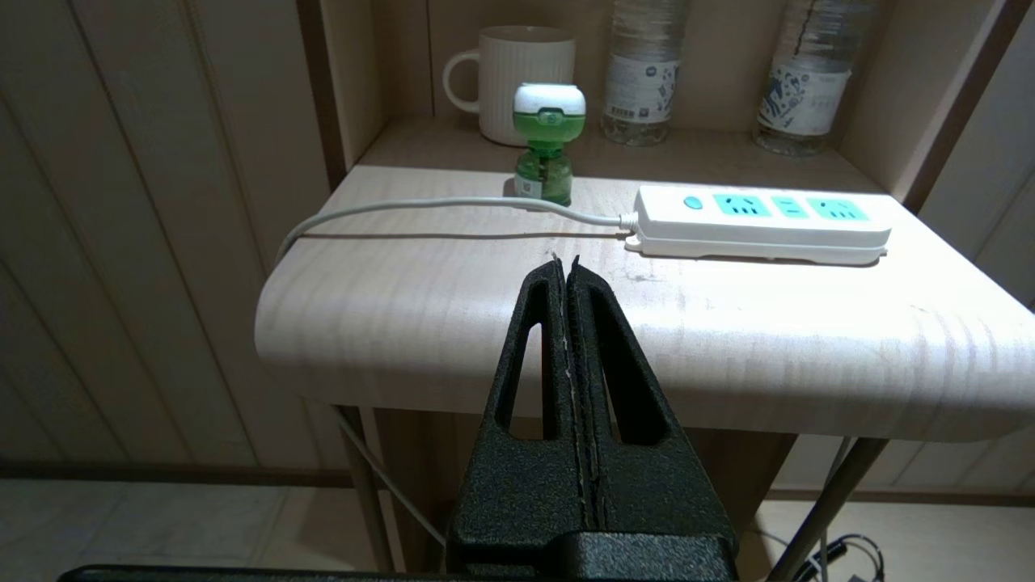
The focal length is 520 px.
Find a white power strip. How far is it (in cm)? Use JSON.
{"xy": [702, 221], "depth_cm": 31.1}
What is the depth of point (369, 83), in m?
0.454
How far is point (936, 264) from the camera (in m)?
0.320
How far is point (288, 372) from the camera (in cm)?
29.1
